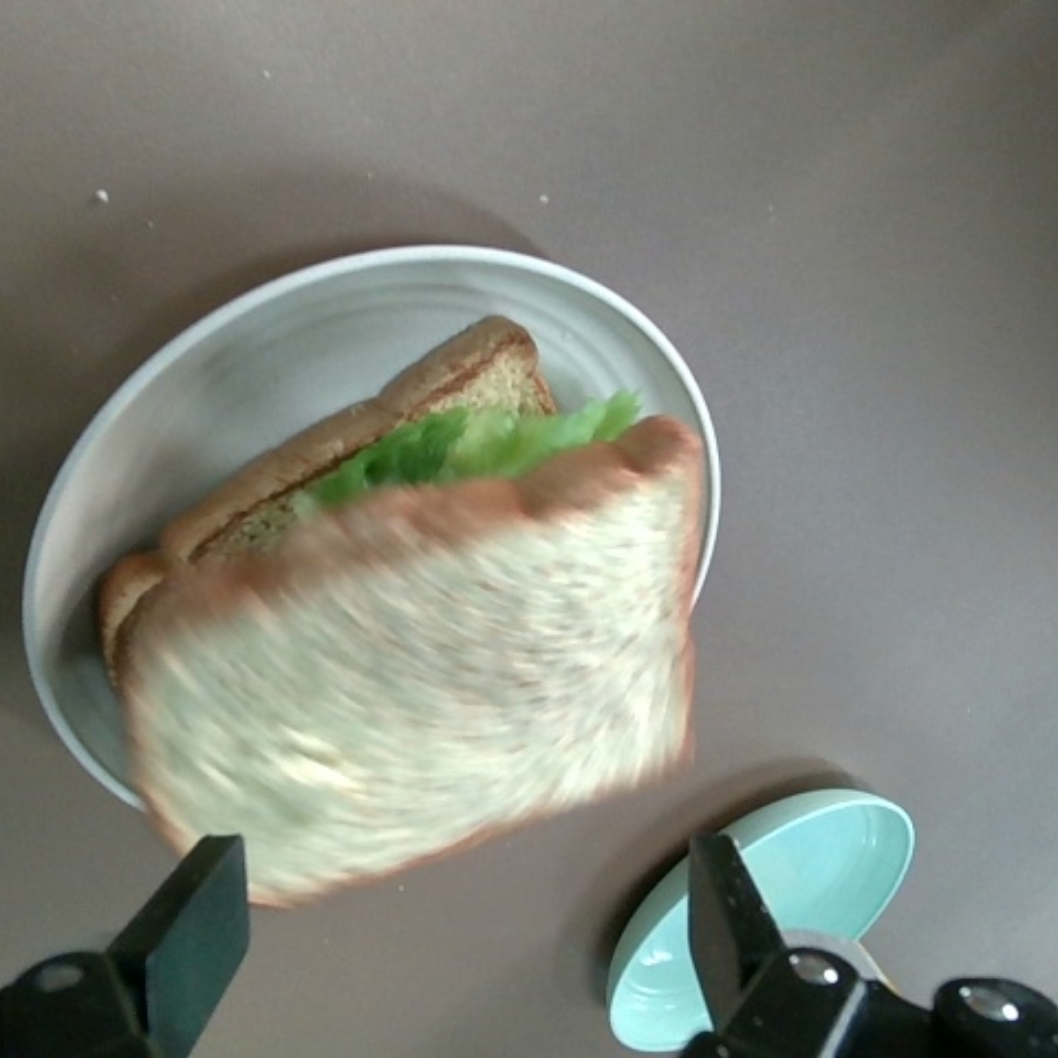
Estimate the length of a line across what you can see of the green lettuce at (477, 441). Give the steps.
Physical size: about 8.0 cm
Edges: (339, 466), (639, 413)
Size in the image = sqrt((639 - 339)^2 + (466 - 413)^2) = 305 px
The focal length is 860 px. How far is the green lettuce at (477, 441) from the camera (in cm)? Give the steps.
Depth = focal length * physical size / size in the image = 860 * 8.0 / 305 = 22.6 cm
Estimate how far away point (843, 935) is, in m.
0.548
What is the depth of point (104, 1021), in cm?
9.7
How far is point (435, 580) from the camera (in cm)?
18.6
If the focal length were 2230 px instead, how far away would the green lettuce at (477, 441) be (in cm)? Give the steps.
Depth = focal length * physical size / size in the image = 2230 * 8.0 / 305 = 58.5 cm
